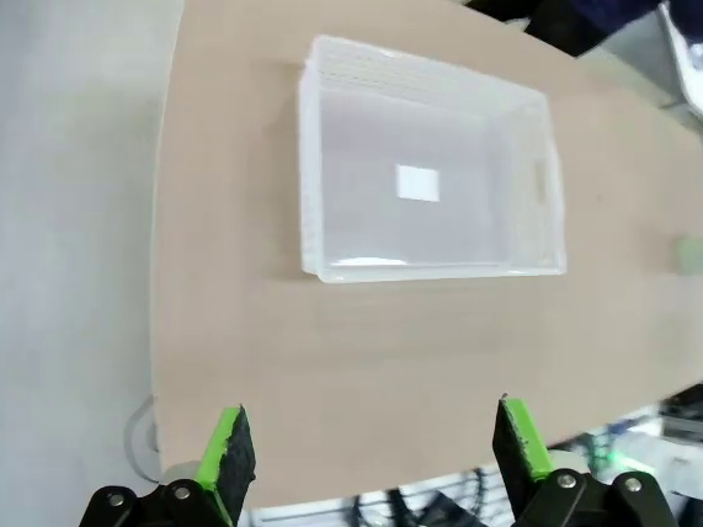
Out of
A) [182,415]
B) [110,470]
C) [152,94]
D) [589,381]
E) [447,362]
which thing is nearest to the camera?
[182,415]

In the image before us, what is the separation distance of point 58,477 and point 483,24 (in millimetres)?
1223

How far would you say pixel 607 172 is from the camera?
2.021 feet

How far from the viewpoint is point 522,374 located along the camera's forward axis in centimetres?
51.6

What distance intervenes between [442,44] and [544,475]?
0.51m

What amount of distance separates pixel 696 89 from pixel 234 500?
135.6cm

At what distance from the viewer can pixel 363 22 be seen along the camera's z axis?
0.45m

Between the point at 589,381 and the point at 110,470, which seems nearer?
the point at 589,381

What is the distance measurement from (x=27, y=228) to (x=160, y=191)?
0.73 meters

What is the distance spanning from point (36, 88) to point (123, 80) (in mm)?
232

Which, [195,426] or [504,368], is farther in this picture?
[504,368]

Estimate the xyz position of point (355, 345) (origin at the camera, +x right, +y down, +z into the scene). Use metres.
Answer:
(0.003, 0.080, 0.430)

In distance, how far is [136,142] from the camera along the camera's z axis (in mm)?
928

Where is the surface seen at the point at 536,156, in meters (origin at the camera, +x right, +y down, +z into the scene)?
(0.210, -0.123, 0.470)

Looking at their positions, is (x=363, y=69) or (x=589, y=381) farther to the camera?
(x=589, y=381)

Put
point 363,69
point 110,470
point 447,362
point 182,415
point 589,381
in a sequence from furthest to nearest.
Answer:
point 110,470
point 589,381
point 447,362
point 363,69
point 182,415

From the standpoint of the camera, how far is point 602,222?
60.1 centimetres

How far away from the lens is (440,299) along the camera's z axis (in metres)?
0.47

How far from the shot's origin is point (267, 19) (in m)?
0.41

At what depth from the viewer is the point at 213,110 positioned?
0.38 metres

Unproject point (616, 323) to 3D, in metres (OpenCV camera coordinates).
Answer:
(0.411, 0.090, 0.605)

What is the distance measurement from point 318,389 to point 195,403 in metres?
0.12

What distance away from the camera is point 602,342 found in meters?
0.59
